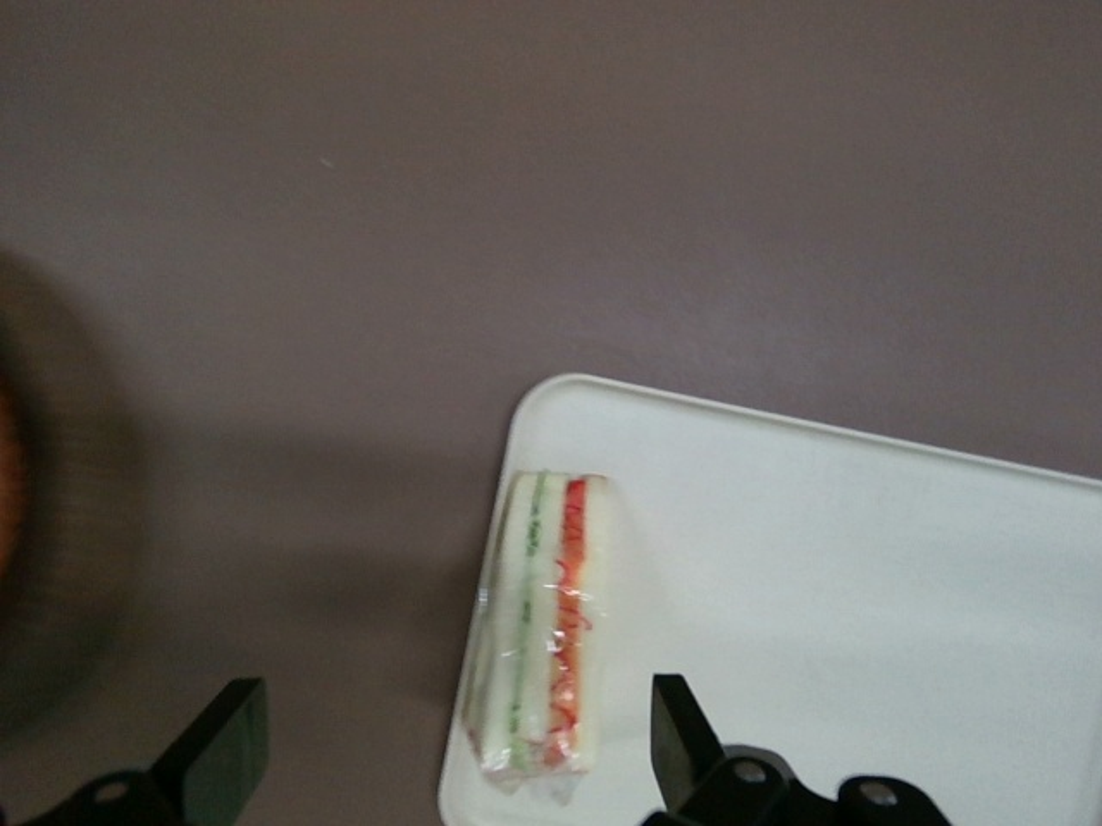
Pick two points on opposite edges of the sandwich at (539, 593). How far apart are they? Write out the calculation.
Physical size ≈ 14.9 cm
Endpoints: (522, 787), (551, 471)
Size in the image = √((551 − 522)² + (787 − 471)²) = 317 px
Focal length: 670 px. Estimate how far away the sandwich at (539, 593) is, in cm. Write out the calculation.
Depth = focal length × physical size / size in the image = 670 × 14.9 / 317 = 31.5 cm
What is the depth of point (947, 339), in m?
0.369
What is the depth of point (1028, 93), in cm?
37.0
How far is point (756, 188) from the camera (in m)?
0.365
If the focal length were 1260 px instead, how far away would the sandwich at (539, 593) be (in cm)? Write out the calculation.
Depth = focal length × physical size / size in the image = 1260 × 14.9 / 317 = 59.2 cm
